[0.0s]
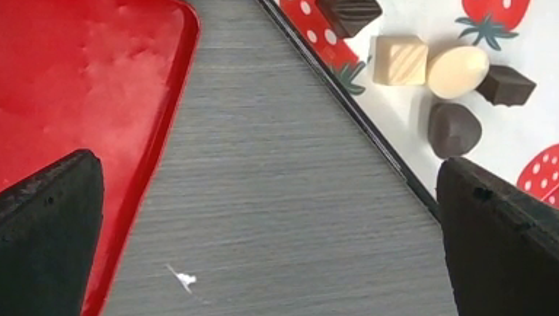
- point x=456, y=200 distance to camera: 13 centimetres
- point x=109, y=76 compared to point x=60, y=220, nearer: point x=60, y=220
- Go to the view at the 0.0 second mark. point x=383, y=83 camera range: 34 centimetres
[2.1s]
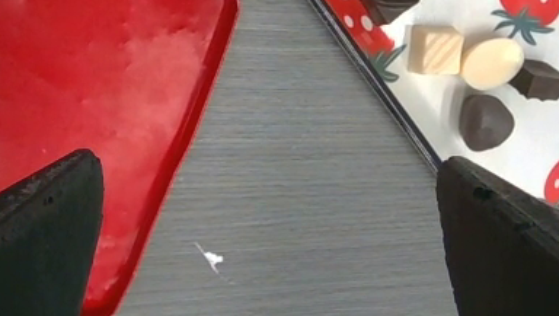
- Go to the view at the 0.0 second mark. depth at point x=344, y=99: 34 centimetres
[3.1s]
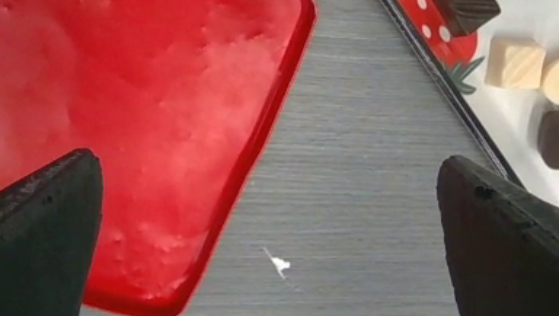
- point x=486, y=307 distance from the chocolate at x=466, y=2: 23 centimetres
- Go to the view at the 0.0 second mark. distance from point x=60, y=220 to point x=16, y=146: 21 centimetres
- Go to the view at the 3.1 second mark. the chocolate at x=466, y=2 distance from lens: 31 centimetres
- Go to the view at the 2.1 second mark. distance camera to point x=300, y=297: 39 centimetres
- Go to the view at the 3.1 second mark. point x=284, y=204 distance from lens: 36 centimetres
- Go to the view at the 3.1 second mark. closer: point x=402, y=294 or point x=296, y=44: point x=296, y=44
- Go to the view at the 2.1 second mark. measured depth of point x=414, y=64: 35 centimetres
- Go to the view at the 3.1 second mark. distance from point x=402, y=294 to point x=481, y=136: 11 centimetres
